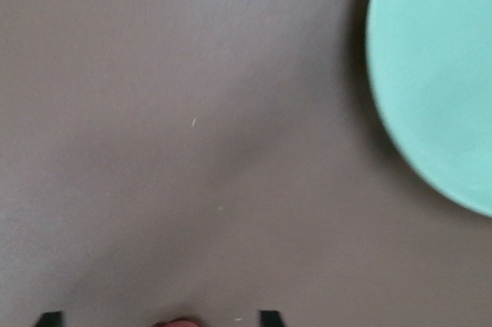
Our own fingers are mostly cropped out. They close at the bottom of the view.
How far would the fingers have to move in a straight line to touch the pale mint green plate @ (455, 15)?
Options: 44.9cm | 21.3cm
21.3cm
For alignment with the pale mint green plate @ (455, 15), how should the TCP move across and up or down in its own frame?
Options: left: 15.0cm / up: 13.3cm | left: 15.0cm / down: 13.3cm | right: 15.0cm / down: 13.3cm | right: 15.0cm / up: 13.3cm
right: 15.0cm / up: 13.3cm
